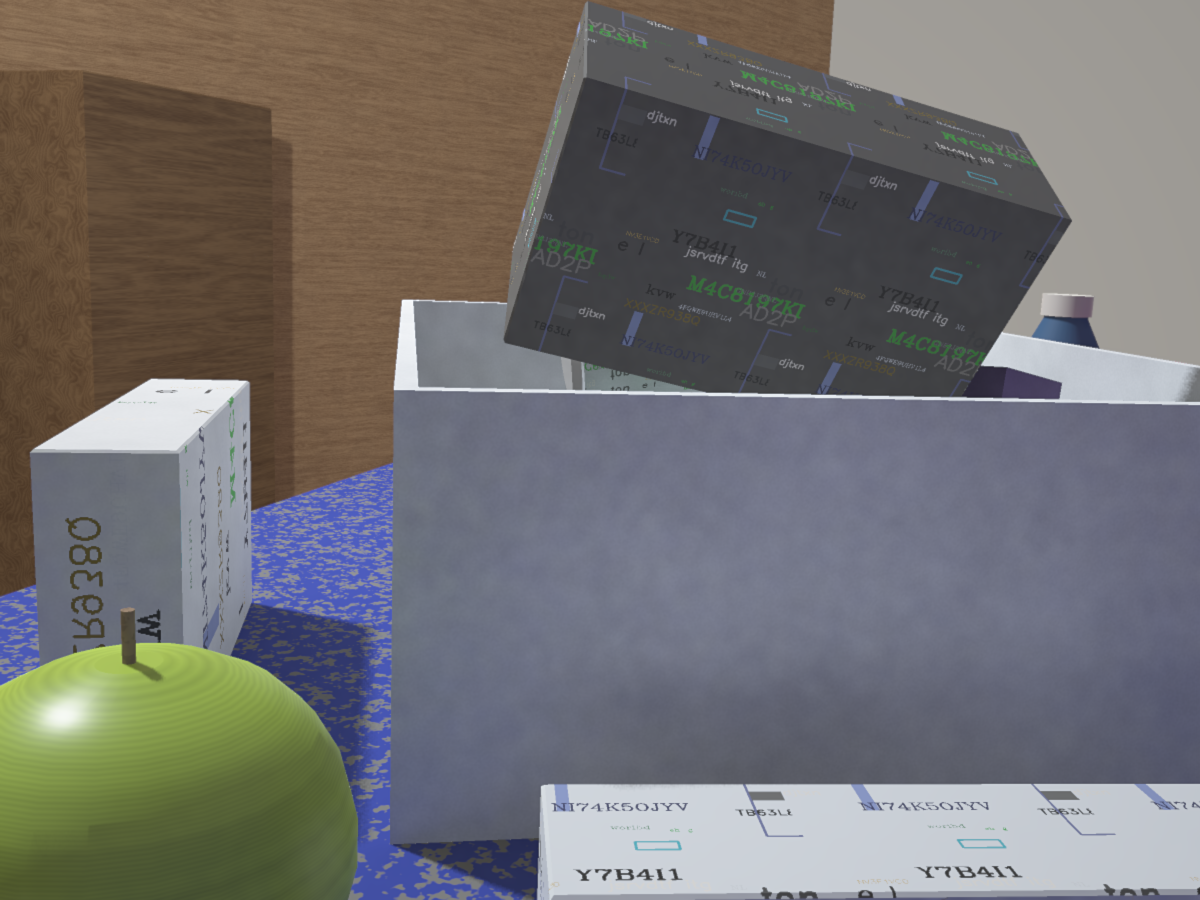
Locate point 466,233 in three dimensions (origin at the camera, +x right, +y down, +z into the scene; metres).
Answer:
(-0.487, -0.790, 4.313)

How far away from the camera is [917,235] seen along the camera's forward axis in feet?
1.311

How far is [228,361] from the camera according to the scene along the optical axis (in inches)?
133.41

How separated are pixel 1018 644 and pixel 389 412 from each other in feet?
13.014

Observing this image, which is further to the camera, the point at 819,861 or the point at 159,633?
the point at 159,633

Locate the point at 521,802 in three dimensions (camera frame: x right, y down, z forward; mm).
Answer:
(-21, 94, 314)

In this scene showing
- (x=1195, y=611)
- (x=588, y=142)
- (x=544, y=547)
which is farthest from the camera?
(x=588, y=142)

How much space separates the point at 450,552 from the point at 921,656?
0.434ft

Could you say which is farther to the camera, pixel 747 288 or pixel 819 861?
pixel 747 288

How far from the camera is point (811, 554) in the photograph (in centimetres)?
31.4

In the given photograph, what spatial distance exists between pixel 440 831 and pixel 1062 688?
0.177 meters

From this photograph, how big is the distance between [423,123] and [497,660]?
13.222 feet

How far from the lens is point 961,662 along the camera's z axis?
0.327 metres

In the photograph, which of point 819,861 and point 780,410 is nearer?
point 819,861

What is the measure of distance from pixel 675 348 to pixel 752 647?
145mm

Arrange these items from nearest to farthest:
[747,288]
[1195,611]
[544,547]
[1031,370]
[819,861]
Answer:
[819,861] < [544,547] < [1195,611] < [747,288] < [1031,370]

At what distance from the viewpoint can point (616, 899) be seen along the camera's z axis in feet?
0.728

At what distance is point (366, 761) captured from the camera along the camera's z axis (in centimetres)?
35.8

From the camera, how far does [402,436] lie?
0.956ft

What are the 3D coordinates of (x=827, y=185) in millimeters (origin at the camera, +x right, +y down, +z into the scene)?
(75, -87, 387)

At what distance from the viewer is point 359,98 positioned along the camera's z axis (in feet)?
12.863

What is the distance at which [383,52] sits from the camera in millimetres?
3958

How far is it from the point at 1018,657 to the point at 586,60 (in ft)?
0.729
